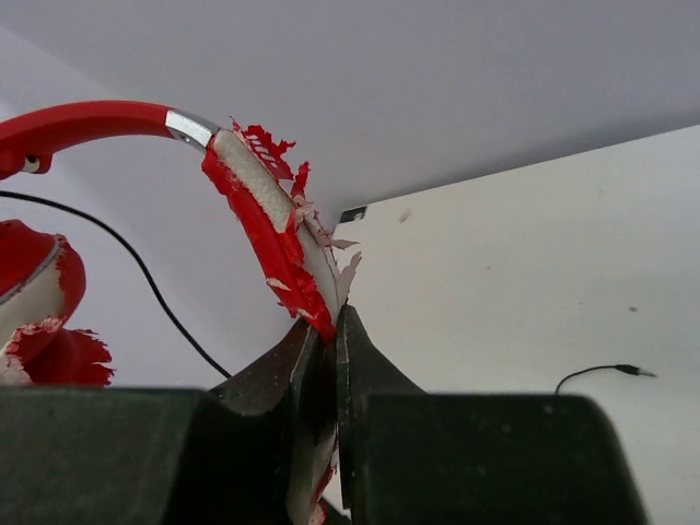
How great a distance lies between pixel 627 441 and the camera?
0.398 m

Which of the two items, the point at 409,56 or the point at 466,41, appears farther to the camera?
the point at 409,56

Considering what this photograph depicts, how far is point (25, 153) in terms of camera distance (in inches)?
5.33

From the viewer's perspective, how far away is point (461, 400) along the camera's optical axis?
1.34 inches

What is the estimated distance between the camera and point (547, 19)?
1.362 ft

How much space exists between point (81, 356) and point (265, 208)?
0.103 m

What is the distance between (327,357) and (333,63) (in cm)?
56.3

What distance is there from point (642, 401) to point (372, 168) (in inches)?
22.58

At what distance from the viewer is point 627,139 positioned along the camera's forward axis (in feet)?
1.743

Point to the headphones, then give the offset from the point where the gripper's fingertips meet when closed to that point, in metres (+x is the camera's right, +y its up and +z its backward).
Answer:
(266, 235), offset (-0.016, 0.025, 0.036)

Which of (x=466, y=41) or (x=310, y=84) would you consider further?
(x=310, y=84)

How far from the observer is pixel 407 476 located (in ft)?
0.100

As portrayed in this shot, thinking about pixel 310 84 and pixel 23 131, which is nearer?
pixel 23 131

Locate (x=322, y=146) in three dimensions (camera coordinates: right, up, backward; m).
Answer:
(-0.053, 0.229, -0.796)

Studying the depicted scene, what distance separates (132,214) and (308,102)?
439 millimetres

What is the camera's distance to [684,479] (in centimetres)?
35.6

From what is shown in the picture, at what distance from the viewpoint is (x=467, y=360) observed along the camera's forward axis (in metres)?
0.586

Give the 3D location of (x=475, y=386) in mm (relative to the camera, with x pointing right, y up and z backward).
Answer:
(163, -153, -558)
